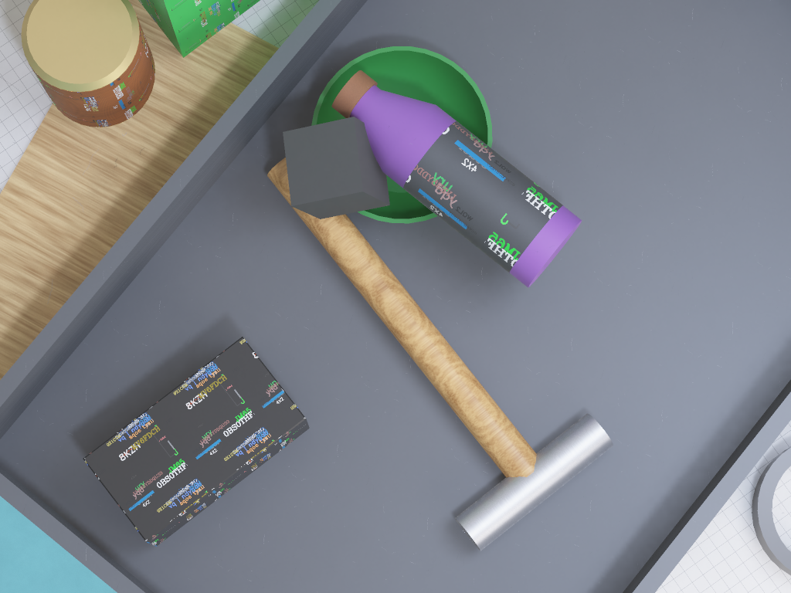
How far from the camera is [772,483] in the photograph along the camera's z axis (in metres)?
1.500

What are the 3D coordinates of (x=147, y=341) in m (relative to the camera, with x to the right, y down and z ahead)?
(-0.163, 0.030, 1.530)

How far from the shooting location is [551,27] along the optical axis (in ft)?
5.127

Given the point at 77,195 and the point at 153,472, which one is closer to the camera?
the point at 153,472

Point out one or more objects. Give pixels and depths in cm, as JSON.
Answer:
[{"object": "hammer", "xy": [458, 387], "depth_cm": 150.1}, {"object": "box", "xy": [197, 442], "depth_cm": 145.2}]

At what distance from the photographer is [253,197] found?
1.545m

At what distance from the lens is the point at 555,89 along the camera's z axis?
155.6cm

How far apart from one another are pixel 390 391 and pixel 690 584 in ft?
0.762

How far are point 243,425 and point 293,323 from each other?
0.105 metres

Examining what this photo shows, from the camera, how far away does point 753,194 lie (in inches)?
60.89

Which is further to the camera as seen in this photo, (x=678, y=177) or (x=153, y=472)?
(x=678, y=177)

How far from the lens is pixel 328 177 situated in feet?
4.755

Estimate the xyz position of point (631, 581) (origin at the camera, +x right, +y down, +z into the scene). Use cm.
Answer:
(15.3, 18.5, 150.9)

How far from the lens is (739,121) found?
1.554m

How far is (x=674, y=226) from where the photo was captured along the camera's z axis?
154.3 cm

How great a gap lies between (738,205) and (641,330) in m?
0.107

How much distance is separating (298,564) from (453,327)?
186 millimetres
